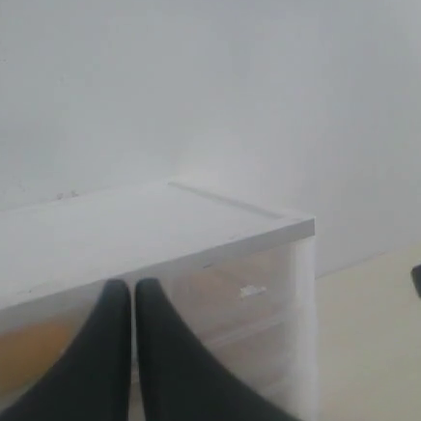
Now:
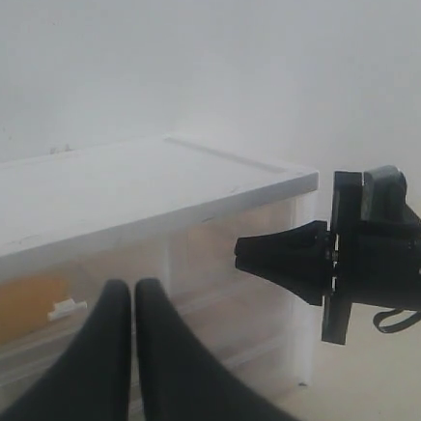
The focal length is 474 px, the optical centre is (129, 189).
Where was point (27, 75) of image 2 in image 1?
[35, 126]
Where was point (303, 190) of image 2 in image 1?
[301, 236]
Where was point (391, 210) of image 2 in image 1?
moved
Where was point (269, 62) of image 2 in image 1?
[266, 108]
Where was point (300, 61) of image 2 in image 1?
[296, 106]
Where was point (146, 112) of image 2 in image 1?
[149, 158]
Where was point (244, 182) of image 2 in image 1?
[244, 227]
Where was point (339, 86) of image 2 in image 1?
[335, 129]
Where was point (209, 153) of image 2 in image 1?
[210, 197]
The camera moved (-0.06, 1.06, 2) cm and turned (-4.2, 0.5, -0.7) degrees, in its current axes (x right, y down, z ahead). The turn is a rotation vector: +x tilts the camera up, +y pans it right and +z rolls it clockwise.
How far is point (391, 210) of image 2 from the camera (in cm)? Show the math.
Match in image 1: it moved, so can't triangulate
Depth ≈ 33.7 cm
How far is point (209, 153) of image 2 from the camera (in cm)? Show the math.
Match in image 1: (210, 197)
Lens distortion: small
With the camera's turn undone = (210, 197) rotated by (4.2, -0.5, 0.7) degrees = (206, 163)
Parallax in y = 163 - 153 = 10 px
Pixels from centre = 163 - 189 = -26 px
Depth = (focal length · move down - pixels from centre · move ahead) / parallax = (474 · 1.06 - (-26) · 2) / 10 = (502.44 - (-52)) / 10 = 554.44 / 10 = 55.4 cm
